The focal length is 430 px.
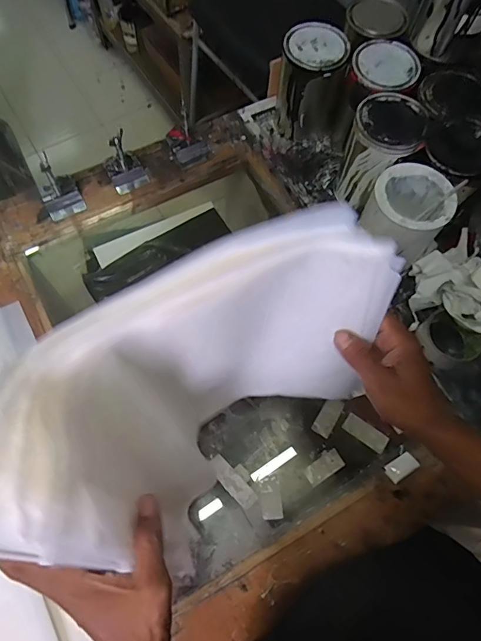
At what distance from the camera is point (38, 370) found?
276mm

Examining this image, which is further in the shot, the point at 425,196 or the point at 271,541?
the point at 425,196

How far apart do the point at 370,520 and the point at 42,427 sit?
454 millimetres

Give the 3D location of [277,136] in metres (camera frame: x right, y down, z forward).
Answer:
(0.068, -0.336, 0.778)

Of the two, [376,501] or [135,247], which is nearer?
[376,501]

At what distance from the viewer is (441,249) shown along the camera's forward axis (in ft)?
2.272

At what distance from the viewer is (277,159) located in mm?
763

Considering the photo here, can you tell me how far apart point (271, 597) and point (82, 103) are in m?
1.920

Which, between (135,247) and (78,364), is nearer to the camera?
(78,364)

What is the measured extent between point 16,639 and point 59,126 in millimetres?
1800

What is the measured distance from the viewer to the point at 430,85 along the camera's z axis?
24.86 inches

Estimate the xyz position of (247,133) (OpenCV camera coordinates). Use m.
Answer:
(0.014, -0.346, 0.789)

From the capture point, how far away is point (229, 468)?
1.877 feet

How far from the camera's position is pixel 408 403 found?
364mm

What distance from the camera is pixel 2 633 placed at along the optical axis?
0.465 m

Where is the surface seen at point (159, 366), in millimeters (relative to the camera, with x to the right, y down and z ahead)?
(-72, 41, 378)

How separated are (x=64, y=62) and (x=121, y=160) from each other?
1.535m

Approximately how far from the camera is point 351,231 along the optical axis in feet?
1.003

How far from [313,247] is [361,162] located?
1.276 ft

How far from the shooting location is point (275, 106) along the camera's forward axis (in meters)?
0.783

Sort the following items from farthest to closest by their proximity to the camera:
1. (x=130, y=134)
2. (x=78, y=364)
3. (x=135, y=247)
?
(x=130, y=134)
(x=135, y=247)
(x=78, y=364)

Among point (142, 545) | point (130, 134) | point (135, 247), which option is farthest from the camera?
point (130, 134)

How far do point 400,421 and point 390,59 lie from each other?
0.577 meters
